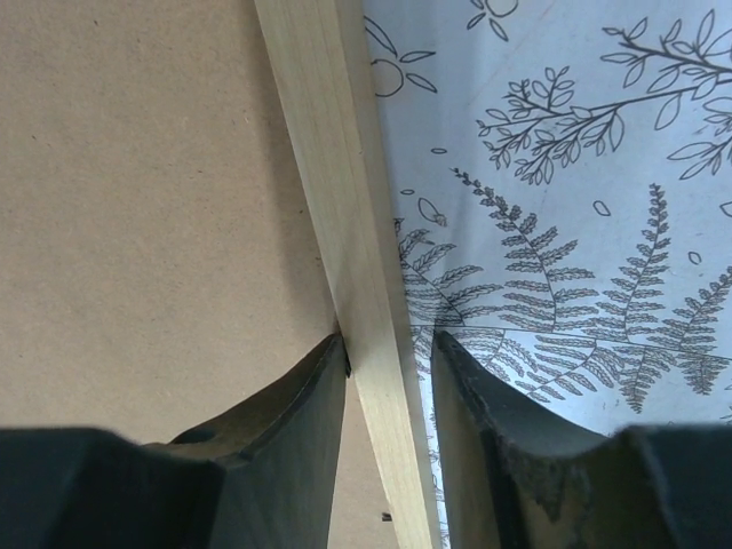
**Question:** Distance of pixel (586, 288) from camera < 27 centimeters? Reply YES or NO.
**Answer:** YES

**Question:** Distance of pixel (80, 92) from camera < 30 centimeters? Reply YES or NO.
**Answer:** YES

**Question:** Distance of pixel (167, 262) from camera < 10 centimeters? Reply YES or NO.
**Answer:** NO

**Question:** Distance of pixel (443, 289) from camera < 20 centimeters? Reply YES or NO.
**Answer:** YES

